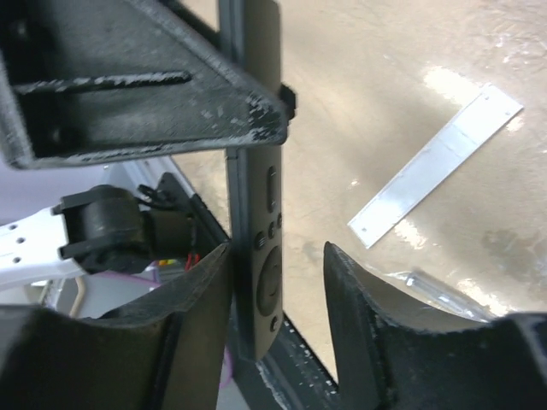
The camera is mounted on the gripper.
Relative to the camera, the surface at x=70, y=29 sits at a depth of 10.0 cm.
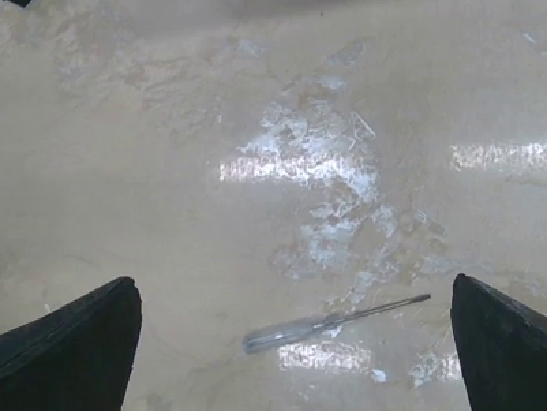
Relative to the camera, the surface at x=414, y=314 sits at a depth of 34.7 cm.
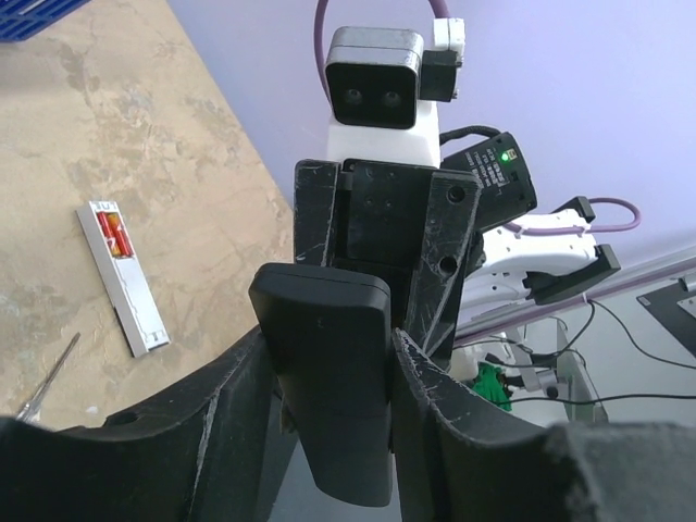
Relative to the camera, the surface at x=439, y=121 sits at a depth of 72.0 cm.
